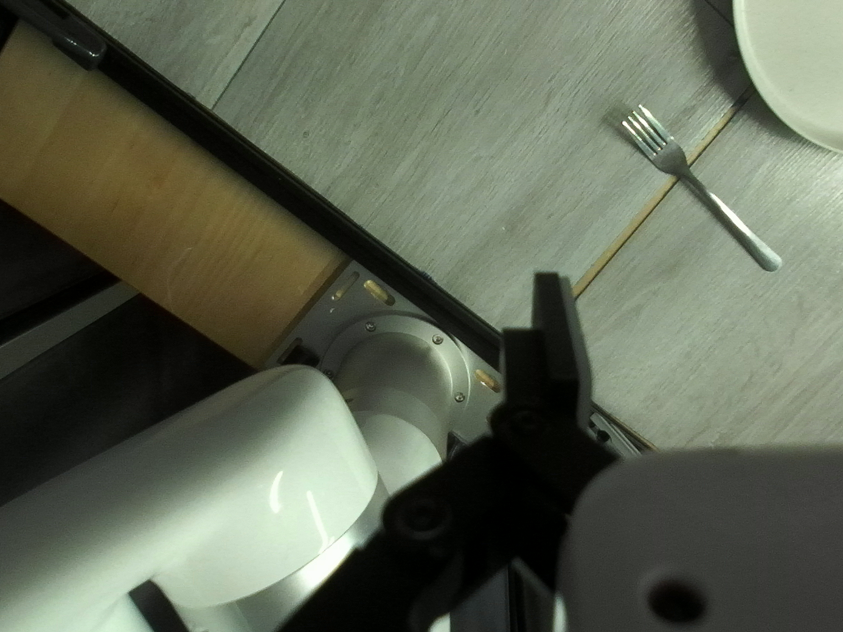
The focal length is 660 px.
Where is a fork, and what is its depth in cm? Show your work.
Position in the image: (653, 138)
Edges: (631, 114), (770, 271)
Size in the image = √((770 - 631)² + (271 - 114)²) = 210 px
True size ≈ 17.4 cm
Depth = focal length × true size / size in the image = 660 × 17.4 / 210 = 54.7 cm
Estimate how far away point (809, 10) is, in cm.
48.4
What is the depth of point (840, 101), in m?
0.50
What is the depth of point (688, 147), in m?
0.51
